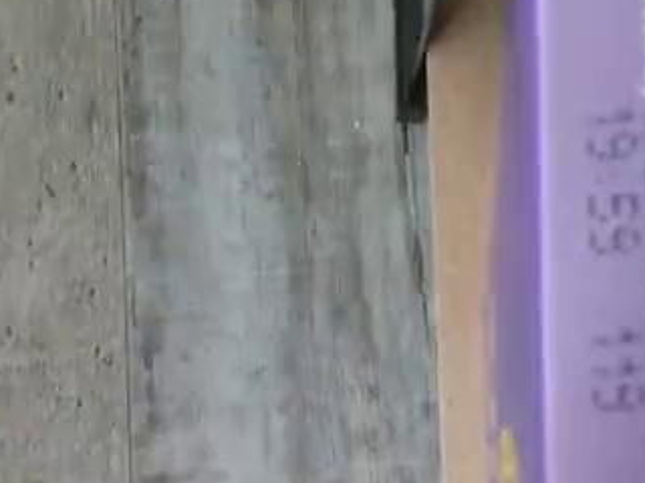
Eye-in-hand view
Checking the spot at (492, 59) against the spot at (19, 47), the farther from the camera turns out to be the spot at (19, 47).
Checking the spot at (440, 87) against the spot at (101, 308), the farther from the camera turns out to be the spot at (101, 308).
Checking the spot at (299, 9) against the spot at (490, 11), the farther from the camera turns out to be the spot at (299, 9).
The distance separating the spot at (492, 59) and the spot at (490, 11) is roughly 1.2 cm.
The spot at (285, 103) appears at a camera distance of 37.2 cm.
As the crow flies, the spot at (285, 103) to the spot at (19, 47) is 8.3 cm.
